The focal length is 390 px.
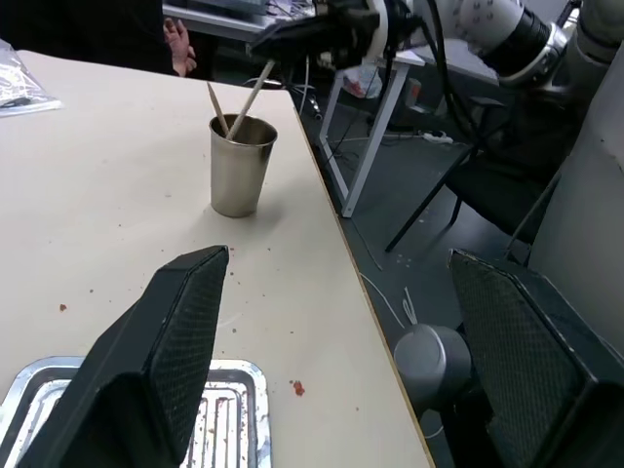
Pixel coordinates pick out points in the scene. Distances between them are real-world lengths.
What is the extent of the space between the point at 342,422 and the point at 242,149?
224mm

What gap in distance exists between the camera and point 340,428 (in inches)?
8.97

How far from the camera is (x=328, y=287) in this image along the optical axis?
1.056 feet

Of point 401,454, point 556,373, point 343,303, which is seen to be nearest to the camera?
point 556,373

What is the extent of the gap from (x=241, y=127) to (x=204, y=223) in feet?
0.316

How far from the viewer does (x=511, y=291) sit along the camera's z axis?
0.243 feet

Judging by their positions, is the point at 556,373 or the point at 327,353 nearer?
the point at 556,373

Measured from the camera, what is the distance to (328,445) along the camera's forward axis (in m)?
0.218

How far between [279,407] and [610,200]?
0.250 meters

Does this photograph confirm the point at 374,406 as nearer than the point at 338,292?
Yes

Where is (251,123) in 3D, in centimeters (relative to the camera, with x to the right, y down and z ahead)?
(-5.6, -10.5, 36.0)

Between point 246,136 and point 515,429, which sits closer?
point 515,429

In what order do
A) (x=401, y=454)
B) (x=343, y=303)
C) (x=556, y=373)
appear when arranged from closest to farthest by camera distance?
(x=556, y=373), (x=401, y=454), (x=343, y=303)

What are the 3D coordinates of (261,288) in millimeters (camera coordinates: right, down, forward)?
(-39, 42, 306)

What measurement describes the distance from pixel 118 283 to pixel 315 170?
0.267 m

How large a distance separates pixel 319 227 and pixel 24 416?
0.864 ft

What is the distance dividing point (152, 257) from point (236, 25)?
2.783ft

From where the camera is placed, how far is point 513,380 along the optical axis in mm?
74

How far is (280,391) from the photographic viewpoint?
0.772 ft

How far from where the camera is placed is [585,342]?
6.3 centimetres

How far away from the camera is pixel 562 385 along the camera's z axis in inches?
2.44

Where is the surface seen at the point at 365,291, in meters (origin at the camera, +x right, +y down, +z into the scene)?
(0.046, 0.047, 0.327)

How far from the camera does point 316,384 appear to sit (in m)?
0.247
